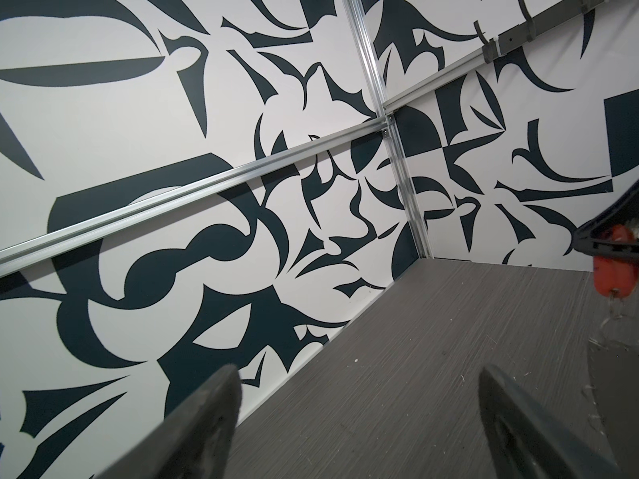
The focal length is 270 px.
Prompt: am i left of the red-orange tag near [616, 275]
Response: yes

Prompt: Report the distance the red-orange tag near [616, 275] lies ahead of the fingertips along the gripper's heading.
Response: The red-orange tag near [616, 275]: 2.8 in.

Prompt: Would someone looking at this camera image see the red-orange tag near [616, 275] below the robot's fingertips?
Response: No.

